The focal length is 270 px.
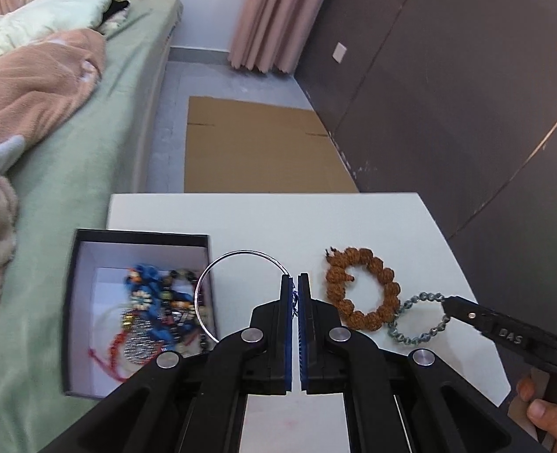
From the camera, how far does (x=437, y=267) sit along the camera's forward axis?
0.329 m

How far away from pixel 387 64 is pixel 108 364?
1.167m

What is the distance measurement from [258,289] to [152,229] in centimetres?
11.8

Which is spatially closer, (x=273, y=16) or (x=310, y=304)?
(x=310, y=304)

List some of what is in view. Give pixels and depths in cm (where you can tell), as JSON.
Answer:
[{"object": "white table", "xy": [248, 218], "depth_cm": 28.9}, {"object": "dark wall panel", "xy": [489, 86], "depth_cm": 50.4}, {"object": "pink blanket", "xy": [6, 99]}, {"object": "green sheet", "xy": [125, 117], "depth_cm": 35.4}, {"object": "brown bead bracelet", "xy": [384, 280]}, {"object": "black jewelry box", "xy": [76, 280], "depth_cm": 15.0}]

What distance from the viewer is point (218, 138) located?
3.423 feet

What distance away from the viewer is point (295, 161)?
43.22 inches

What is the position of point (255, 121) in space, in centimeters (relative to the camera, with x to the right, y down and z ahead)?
(-10.9, -48.2, 118.3)

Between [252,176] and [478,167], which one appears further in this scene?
[252,176]

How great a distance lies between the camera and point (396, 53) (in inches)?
31.83

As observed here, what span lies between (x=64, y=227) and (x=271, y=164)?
88.6 cm

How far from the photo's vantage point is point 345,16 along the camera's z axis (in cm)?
105.0

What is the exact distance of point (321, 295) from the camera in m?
0.262

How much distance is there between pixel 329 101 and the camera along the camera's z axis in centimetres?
127.2

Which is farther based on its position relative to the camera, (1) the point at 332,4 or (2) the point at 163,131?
(1) the point at 332,4

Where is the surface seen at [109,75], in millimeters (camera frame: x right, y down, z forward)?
(-329, -282, 382)

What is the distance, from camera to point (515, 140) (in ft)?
1.527

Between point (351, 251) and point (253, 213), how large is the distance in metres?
0.113
